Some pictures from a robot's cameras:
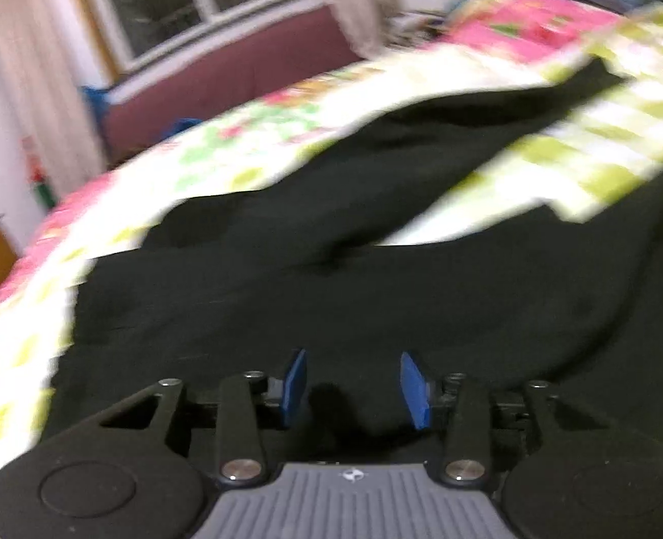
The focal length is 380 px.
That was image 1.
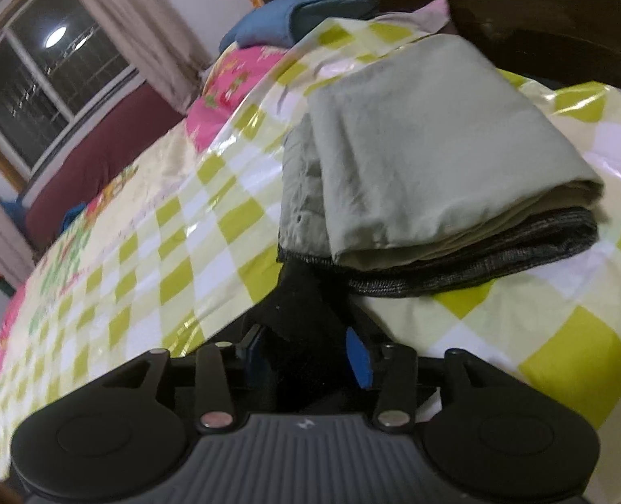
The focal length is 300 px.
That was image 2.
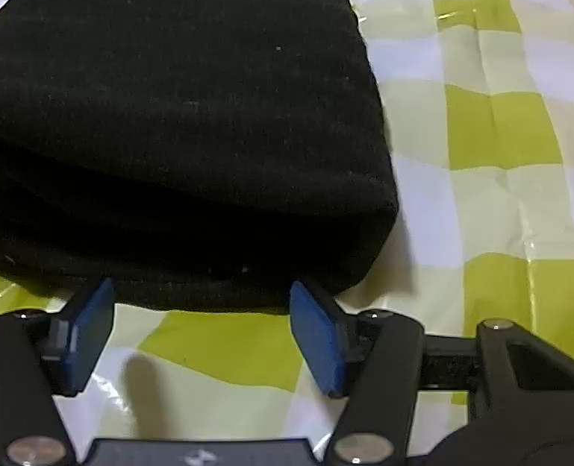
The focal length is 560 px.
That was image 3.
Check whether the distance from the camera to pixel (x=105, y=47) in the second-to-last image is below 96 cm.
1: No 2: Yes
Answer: 1: No
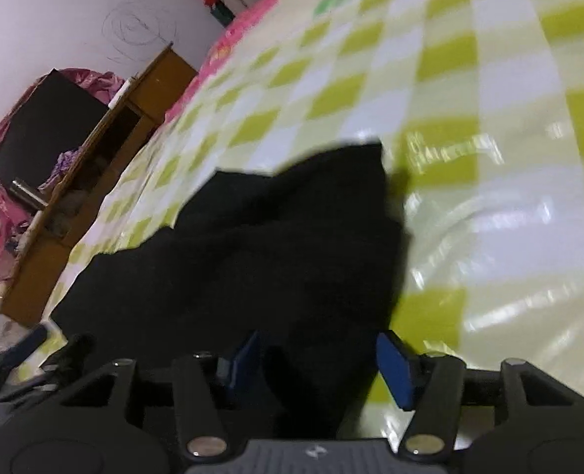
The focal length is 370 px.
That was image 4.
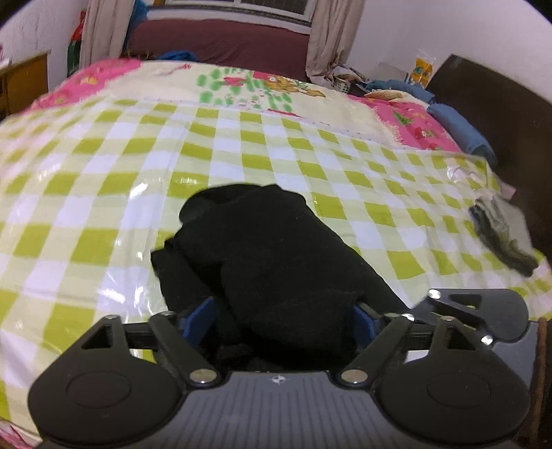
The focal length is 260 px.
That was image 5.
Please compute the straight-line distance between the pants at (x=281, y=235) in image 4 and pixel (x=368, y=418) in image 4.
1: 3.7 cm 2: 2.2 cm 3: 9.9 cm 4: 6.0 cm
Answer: 3: 9.9 cm
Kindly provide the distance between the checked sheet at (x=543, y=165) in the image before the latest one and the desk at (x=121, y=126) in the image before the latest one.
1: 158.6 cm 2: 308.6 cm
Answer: 1: 158.6 cm
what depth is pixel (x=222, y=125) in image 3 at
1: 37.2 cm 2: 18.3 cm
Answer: 2: 18.3 cm
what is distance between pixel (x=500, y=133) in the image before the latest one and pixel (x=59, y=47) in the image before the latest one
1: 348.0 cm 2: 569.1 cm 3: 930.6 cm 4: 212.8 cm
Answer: 4: 212.8 cm
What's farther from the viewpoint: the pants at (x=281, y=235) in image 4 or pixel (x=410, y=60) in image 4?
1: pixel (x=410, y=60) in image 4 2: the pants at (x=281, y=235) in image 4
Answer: 1: pixel (x=410, y=60) in image 4
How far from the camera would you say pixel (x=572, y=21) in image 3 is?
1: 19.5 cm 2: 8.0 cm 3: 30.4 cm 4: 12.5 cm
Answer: 3: 30.4 cm
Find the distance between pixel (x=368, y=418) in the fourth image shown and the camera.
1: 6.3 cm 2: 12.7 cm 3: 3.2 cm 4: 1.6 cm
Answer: 2: 12.7 cm
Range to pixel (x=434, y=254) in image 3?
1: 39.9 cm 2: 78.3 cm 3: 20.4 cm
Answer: 3: 20.4 cm
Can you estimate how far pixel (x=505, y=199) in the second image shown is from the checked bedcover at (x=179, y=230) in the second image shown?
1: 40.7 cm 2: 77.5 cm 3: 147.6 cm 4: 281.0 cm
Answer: 1: 40.7 cm
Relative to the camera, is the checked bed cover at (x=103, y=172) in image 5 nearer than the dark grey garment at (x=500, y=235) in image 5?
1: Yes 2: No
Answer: 1: Yes
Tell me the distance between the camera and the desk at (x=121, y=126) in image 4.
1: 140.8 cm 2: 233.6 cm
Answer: 1: 140.8 cm
